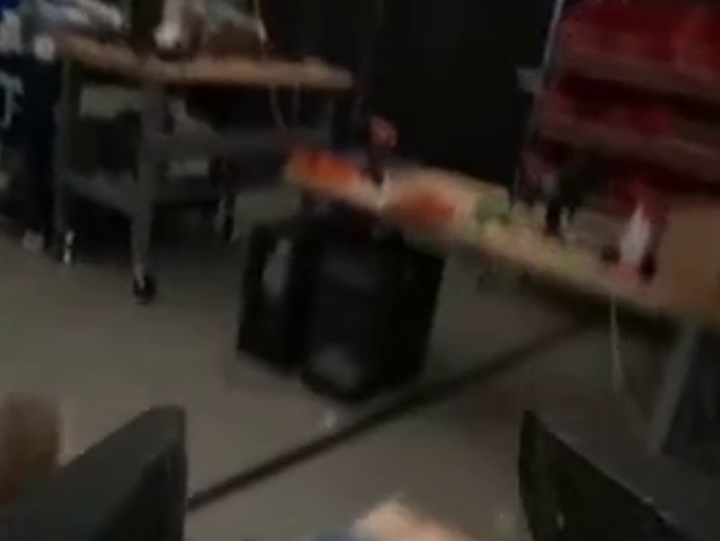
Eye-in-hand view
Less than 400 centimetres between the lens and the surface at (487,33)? nope
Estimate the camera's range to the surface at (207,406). 322.9 centimetres
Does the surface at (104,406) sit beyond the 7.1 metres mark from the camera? nope
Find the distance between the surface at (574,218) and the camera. 349.5 centimetres
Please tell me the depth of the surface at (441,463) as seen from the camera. 317.1 centimetres
